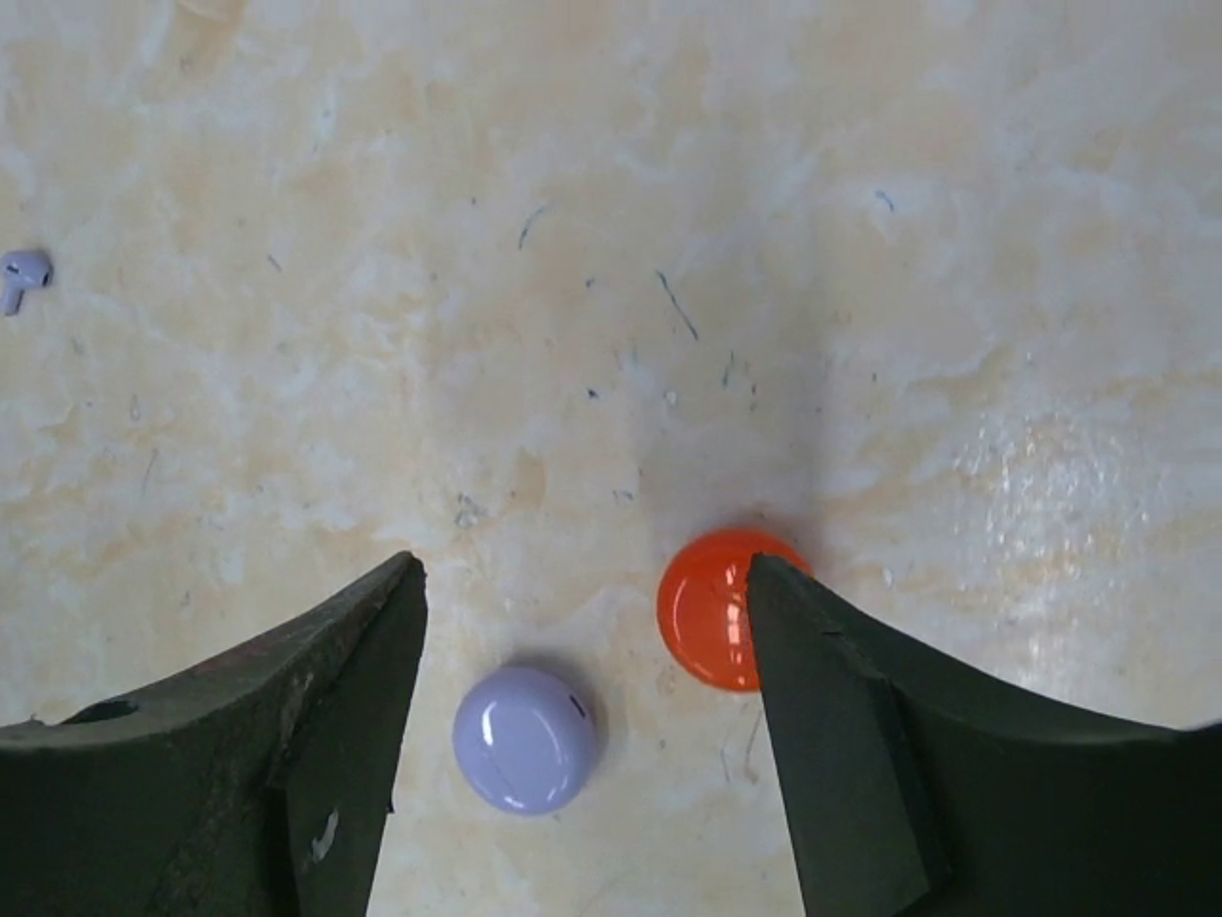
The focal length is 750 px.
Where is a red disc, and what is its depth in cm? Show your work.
Position in the image: (701, 593)
Opposite edges: (693, 673), (755, 529)
Size in the image = √((755 − 693)² + (673 − 529)²) = 157 px
True size ≈ 4.7 cm
Depth = focal length × true size ÷ size in the image = 750 × 4.7 ÷ 157 = 22.5 cm
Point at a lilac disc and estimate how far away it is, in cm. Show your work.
Position in the image: (524, 730)
Opposite edges: (473, 689), (576, 792)
Size in the image = √((576 − 473)² + (792 − 689)²) = 146 px
True size ≈ 4.7 cm
Depth = focal length × true size ÷ size in the image = 750 × 4.7 ÷ 146 = 24.1 cm
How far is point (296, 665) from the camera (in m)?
0.090
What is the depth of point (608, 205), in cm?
23.5
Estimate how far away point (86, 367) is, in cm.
30.7
